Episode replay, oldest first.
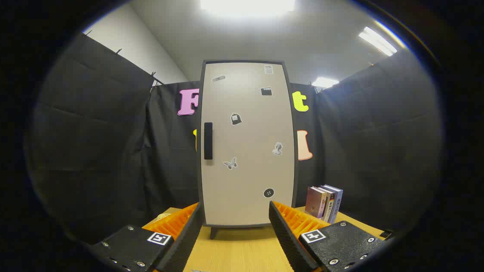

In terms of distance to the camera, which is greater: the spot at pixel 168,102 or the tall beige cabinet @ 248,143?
the spot at pixel 168,102

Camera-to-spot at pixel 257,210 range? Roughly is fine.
41cm

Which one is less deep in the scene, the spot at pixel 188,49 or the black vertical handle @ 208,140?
the black vertical handle @ 208,140

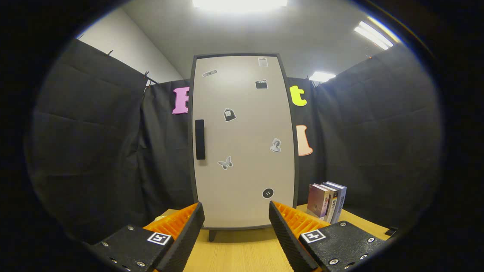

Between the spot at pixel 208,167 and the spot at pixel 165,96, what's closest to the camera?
the spot at pixel 208,167

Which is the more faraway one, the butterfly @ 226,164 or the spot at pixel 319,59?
the spot at pixel 319,59

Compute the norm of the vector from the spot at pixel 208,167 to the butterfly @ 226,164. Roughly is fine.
5cm

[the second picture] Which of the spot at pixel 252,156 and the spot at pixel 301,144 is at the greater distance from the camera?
the spot at pixel 301,144

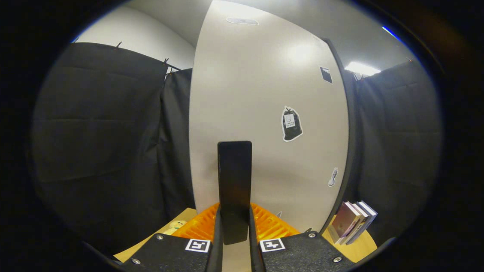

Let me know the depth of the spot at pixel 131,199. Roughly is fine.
65cm

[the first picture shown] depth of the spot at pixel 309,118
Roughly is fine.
137cm

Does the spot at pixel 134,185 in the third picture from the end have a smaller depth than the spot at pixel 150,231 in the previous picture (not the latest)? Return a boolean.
false

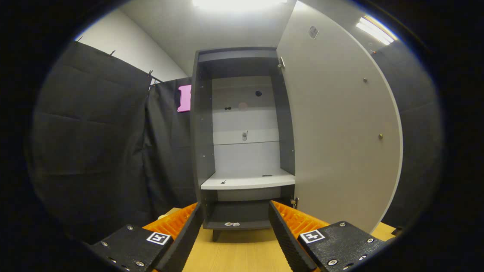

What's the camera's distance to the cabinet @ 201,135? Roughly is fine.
54cm

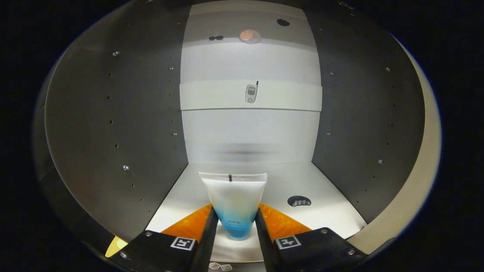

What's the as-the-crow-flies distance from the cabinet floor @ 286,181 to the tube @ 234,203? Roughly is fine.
22cm

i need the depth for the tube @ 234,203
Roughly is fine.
10cm

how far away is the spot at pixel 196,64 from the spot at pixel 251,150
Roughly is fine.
28cm

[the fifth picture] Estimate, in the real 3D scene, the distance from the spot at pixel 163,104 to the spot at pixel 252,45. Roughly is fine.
26cm

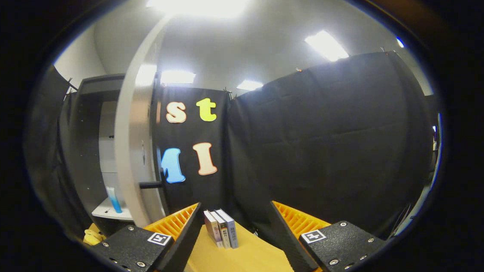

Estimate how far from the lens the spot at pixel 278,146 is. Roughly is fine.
96cm

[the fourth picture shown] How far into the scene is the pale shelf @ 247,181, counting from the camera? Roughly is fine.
50cm

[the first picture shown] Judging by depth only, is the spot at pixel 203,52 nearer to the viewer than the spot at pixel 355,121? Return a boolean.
false

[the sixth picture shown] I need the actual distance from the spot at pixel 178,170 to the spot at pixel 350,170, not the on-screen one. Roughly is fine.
124cm

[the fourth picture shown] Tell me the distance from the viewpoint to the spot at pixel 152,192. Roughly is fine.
83cm

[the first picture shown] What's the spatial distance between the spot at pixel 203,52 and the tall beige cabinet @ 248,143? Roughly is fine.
226cm

